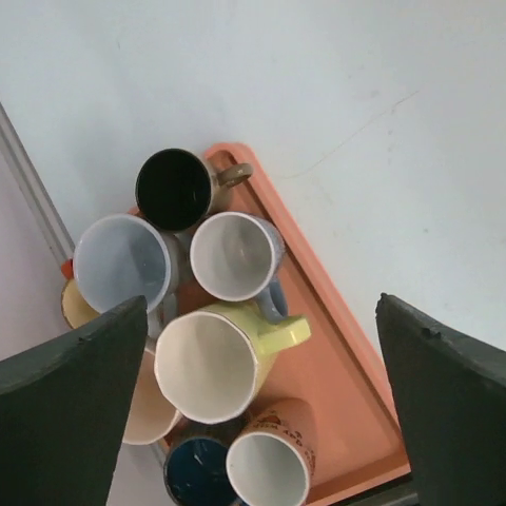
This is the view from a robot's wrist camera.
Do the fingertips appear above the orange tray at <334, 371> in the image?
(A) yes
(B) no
A
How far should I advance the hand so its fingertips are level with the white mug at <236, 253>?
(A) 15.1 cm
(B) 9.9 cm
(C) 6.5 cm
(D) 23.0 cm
A
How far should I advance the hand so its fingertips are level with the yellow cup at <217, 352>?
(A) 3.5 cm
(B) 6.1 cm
B
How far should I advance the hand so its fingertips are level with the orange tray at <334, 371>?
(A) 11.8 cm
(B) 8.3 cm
B
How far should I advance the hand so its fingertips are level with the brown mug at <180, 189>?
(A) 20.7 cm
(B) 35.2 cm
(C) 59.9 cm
A
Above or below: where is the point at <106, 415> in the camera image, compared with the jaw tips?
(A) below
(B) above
A
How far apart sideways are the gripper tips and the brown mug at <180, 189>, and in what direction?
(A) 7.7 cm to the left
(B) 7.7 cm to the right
A
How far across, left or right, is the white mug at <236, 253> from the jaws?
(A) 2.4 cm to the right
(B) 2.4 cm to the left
B
